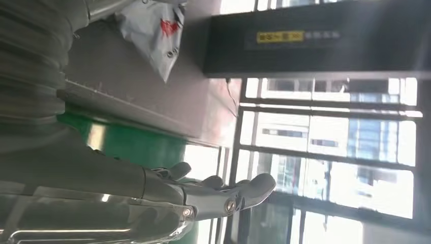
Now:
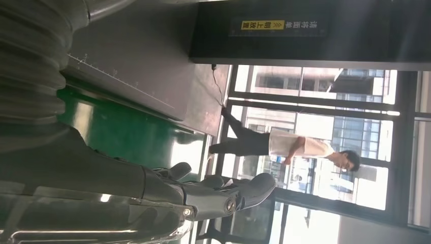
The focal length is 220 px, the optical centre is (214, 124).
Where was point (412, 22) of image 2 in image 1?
out of view
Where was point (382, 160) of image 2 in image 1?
[403, 164]
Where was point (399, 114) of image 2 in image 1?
[421, 115]
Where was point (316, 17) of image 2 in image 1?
[334, 26]
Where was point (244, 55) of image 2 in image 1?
[259, 68]
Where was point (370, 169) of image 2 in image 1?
[390, 172]
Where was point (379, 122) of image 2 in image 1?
[397, 121]
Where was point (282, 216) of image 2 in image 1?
[300, 223]
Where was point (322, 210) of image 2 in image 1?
[341, 216]
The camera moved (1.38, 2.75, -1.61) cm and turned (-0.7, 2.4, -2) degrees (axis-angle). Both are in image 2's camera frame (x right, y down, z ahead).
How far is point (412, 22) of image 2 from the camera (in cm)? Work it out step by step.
Match in image 1: out of view, so can't triangulate
Estimated depth ≈ 31.3 cm
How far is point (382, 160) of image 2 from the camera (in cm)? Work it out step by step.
Match in image 1: (403, 164)
Lens distortion: small
Corrected for the turn = (403, 164) rotated by (0.7, -2.4, 2) degrees = (386, 166)
Shift in y = 166 - 160 = 6 px, too small to triangulate
Estimated depth ≈ 131.8 cm
